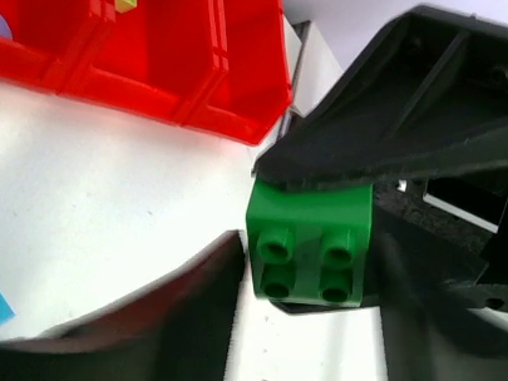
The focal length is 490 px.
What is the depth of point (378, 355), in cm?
81.5
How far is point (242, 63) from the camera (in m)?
0.551
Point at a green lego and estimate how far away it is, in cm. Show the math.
Position in the image: (307, 237)
Edge pixels: (248, 241), (368, 246)
Size in pixels = sqrt((368 - 248)^2 + (246 - 241)^2) = 120 px
Actual size ≈ 3.0 cm
Depth = focal length * actual size / size in pixels = 490 * 3.0 / 120 = 12.2 cm
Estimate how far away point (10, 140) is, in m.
0.334
